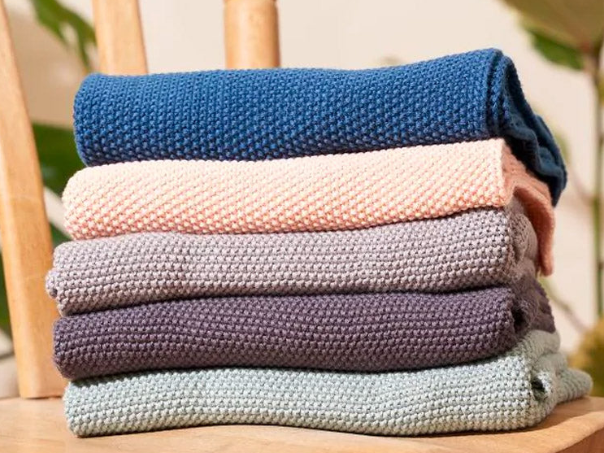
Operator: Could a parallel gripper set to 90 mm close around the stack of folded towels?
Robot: No
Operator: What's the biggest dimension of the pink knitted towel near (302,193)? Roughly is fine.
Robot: Around 226 mm
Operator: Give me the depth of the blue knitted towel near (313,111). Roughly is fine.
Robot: Around 862 mm
